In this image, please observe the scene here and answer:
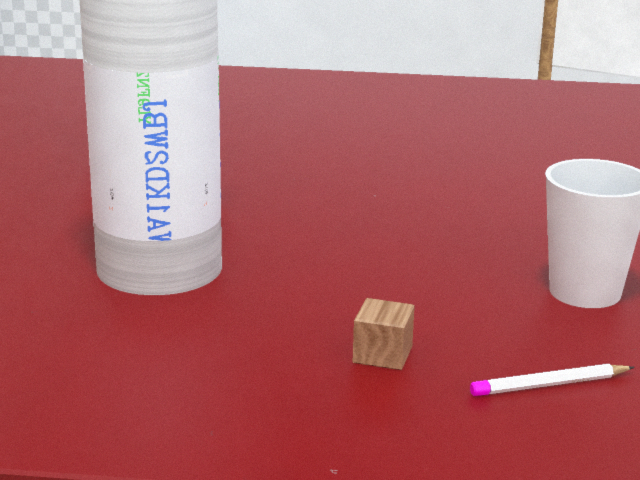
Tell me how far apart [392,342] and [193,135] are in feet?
0.620

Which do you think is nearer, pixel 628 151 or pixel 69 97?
pixel 628 151

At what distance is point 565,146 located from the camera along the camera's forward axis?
1116 mm

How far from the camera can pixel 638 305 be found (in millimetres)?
829

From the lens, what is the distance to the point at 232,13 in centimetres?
403.1

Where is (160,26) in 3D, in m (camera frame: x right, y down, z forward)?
(-0.098, -0.131, 0.756)

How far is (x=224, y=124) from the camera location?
3.789 feet

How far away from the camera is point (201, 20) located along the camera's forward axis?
772 mm

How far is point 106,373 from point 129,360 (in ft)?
0.064

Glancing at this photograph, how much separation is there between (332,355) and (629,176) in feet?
0.792

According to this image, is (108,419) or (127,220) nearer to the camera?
(108,419)

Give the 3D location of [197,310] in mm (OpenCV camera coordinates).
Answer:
(-81, 46, 811)

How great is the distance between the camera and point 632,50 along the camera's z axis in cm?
248.0

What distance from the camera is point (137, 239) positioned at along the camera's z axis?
81.4 centimetres

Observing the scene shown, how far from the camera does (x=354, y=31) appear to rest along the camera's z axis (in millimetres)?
3868

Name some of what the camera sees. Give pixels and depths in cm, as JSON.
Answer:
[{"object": "block", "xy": [383, 333], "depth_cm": 73.6}, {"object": "cup", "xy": [591, 229], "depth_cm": 79.3}]

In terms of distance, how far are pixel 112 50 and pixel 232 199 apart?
0.245 meters

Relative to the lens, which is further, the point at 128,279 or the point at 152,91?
the point at 128,279
